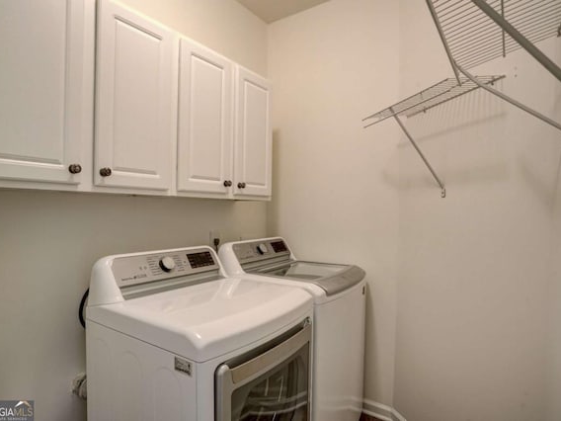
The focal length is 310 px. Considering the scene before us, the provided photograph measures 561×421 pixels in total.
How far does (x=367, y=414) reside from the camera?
6.61ft

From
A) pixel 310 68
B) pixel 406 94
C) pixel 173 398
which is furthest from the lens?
pixel 310 68

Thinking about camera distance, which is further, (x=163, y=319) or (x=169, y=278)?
(x=169, y=278)

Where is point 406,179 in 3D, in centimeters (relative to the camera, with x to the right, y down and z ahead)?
(75, -19, 183)

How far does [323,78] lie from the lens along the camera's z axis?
2.24 m

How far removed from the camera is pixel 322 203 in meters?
2.24

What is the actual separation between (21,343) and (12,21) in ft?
3.81

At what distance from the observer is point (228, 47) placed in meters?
2.17

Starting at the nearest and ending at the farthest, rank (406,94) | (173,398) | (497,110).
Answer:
(173,398)
(497,110)
(406,94)

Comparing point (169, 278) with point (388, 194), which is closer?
point (169, 278)

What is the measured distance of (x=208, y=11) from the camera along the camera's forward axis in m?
2.02

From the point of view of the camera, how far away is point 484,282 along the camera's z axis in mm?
1430

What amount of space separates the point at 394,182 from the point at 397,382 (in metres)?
1.23

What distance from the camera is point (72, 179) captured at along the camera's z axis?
113 cm

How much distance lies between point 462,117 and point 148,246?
5.81ft

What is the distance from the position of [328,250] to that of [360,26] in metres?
1.55

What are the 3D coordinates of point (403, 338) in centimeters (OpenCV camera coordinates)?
(73, 76, 181)

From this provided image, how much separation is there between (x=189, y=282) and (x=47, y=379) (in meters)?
0.67

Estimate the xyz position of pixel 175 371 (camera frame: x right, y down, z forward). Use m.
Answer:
(-0.31, 0.47, 0.92)

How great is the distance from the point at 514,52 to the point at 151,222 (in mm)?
1947

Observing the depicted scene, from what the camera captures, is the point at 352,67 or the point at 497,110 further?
the point at 352,67

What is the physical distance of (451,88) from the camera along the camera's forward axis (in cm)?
136

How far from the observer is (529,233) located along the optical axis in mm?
1284
